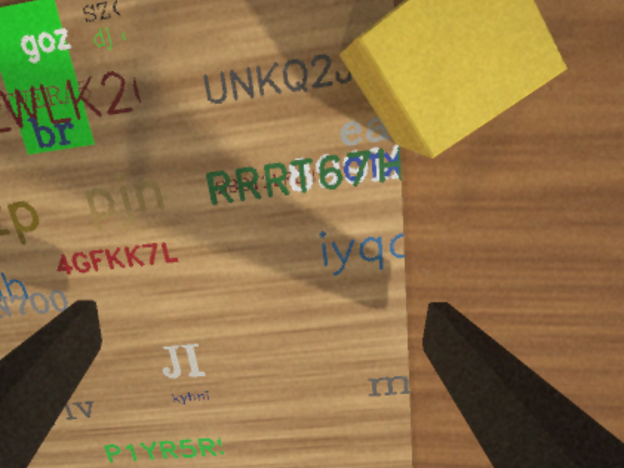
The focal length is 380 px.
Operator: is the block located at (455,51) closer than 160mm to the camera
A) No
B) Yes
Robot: B
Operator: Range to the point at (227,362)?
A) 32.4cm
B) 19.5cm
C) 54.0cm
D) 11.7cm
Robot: D
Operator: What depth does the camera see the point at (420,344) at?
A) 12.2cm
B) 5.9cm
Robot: A
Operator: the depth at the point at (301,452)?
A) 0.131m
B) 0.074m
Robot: A
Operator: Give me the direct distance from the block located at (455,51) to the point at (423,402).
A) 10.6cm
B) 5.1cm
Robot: A
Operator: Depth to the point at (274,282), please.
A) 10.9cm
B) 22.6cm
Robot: A
